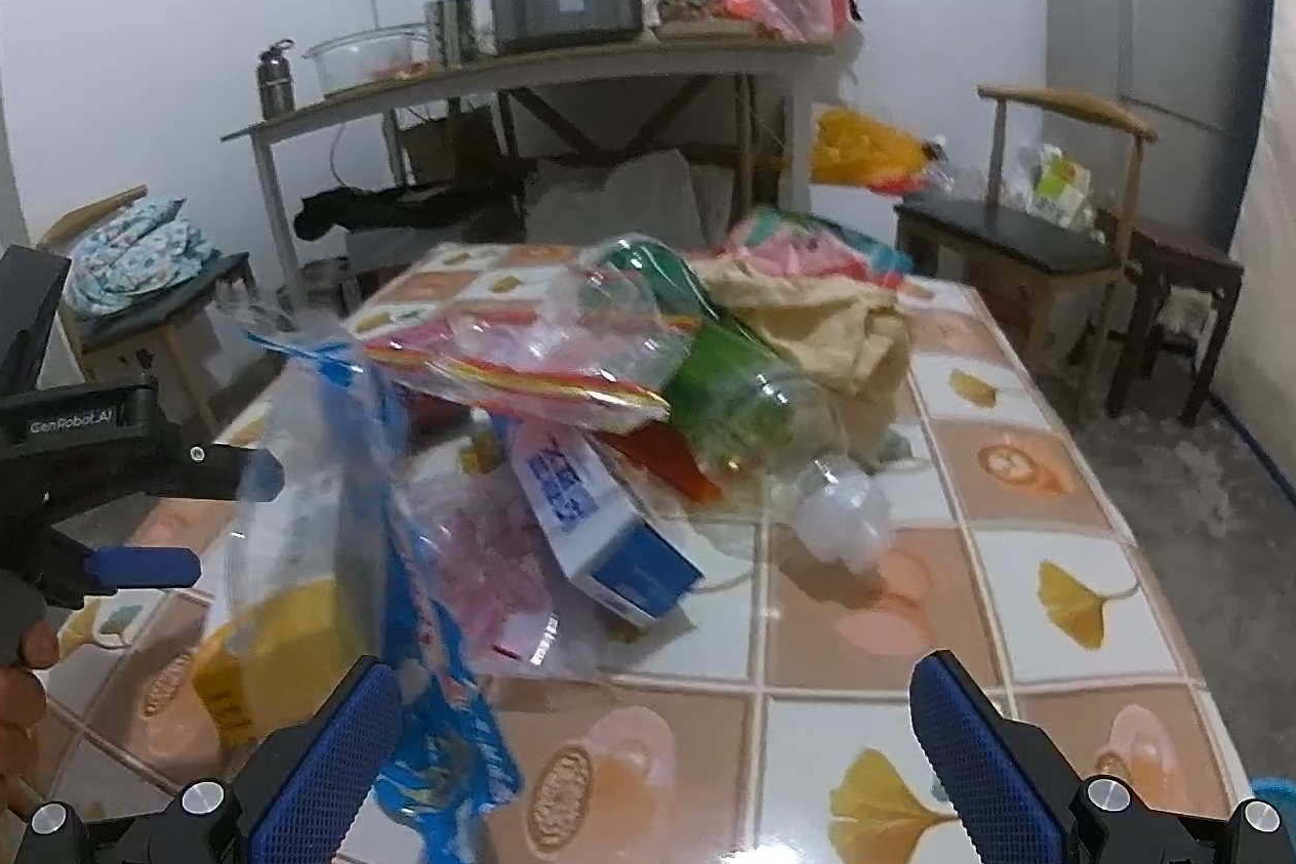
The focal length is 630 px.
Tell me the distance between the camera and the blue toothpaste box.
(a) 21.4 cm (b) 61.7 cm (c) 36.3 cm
(a) 21.4 cm

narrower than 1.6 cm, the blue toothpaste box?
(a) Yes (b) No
(b) No

